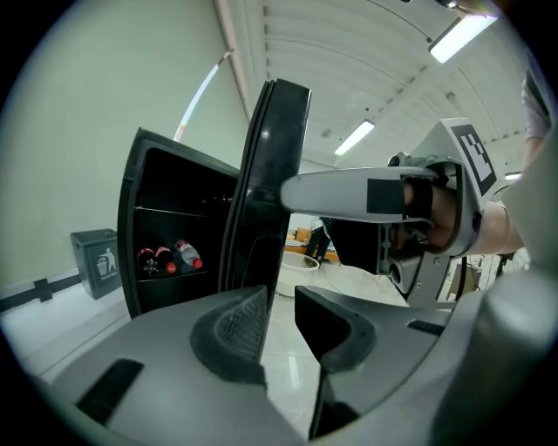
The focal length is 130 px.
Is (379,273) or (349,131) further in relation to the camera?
(349,131)

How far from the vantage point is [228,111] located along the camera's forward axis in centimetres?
134.2

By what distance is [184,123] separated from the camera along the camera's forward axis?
30.95 inches

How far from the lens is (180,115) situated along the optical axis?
0.72 metres

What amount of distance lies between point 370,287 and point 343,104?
3270 millimetres

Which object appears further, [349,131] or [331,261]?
[331,261]

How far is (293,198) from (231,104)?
81.51 inches

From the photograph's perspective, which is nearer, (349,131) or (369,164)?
(349,131)

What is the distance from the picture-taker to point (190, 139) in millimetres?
936

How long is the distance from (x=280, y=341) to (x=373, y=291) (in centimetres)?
202.5

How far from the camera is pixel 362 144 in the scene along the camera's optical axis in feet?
8.04

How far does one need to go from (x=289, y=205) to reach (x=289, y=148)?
0.04 meters

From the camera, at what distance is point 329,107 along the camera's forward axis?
5.758 feet

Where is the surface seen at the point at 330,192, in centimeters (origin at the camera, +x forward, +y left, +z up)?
(6.6, -2.6, 1.5)

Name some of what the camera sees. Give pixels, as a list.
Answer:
- door (266,174)

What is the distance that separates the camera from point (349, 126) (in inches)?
81.26

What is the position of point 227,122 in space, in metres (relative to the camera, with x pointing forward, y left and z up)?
(1.414, 0.702, 1.289)

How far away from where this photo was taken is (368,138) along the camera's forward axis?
217.9 cm
